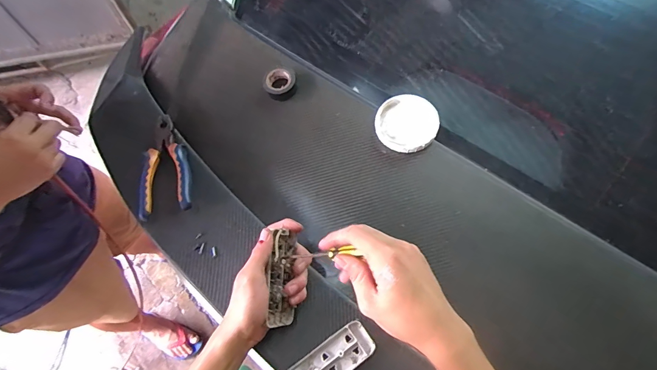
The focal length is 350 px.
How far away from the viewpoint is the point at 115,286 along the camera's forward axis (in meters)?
0.802

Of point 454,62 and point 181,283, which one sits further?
point 181,283

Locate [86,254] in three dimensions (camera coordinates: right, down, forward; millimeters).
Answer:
(-482, 138, 705)

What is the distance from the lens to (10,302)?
62.8cm

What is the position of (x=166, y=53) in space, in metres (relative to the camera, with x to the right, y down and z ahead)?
(-0.296, -0.240, 0.651)

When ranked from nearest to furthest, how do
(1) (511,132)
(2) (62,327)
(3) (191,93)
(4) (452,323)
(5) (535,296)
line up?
(4) (452,323) → (5) (535,296) → (1) (511,132) → (3) (191,93) → (2) (62,327)

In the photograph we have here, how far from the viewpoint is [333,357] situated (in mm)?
416

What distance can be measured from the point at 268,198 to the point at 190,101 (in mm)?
223

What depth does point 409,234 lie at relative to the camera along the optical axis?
0.507m

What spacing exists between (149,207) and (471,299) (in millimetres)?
458

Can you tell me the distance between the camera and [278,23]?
0.677 m

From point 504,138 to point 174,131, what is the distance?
0.510 m

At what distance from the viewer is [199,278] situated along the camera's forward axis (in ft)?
1.531

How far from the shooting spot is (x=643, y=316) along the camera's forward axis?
44.6 cm

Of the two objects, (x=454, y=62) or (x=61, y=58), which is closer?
(x=454, y=62)

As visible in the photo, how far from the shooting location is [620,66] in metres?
0.517

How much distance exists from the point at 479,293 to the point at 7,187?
64.6 centimetres

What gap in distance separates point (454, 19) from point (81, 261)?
0.829 metres

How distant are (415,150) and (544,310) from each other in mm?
279

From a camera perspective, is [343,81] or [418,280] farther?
[343,81]

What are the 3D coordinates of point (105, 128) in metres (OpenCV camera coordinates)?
(-0.366, -0.092, 0.583)

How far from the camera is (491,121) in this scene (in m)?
0.561

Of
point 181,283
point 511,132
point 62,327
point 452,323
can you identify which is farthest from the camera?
point 181,283
